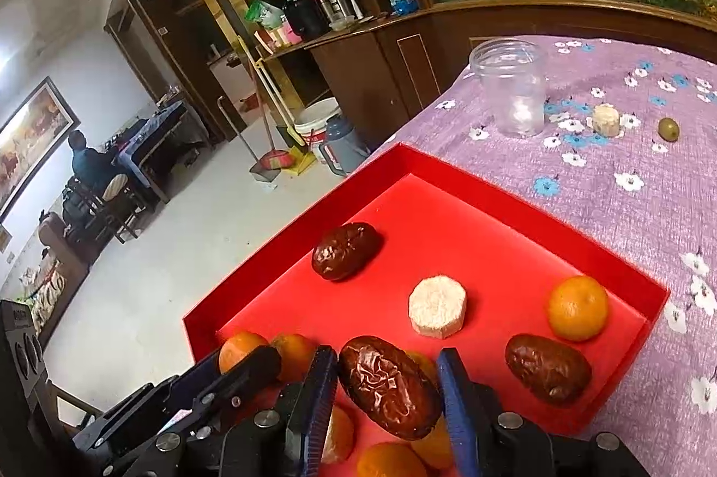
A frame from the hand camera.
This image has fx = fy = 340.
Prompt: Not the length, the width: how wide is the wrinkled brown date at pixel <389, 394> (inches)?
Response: 1 inch

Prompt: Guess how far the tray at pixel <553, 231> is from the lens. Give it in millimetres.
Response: 185 millimetres

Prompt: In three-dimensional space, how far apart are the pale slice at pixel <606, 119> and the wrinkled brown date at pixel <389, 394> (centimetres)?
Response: 31 centimetres

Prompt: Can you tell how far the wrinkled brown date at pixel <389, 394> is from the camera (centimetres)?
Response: 11 centimetres

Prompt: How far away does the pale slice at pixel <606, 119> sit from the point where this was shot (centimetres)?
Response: 24 centimetres

